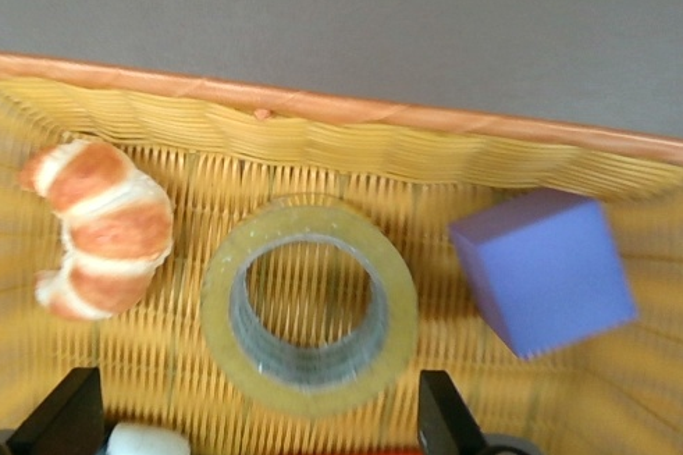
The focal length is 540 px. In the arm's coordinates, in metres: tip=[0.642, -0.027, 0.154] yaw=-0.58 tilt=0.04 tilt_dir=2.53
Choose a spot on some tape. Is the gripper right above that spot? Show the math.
Tape: pixel (310, 306)
Spot straight below the gripper: (286, 277)
Error right in the image ≈ 0.014 m
Error up in the image ≈ -0.018 m
Image right, in the arm's axes = (cos(yaw), sin(yaw)) = (cos(-0.58), sin(-0.58)) = (0.836, -0.548)
Image up, in the arm's axes = (-sin(yaw), cos(yaw)) = (0.548, 0.836)
Move = error right × image right + error up × image up = 0.014 × (0.836, -0.548) + (-0.018) × (0.548, 0.836) = (0.002, -0.023) m
New position = tip + move = (0.642, -0.027) + (0.002, -0.023) = (0.644, -0.050) m
Length of the move = √(0.002² + (-0.023)²) = 0.023 m
Lined up (within 0.02 m)? 0.023 ≥ 0.02, so no
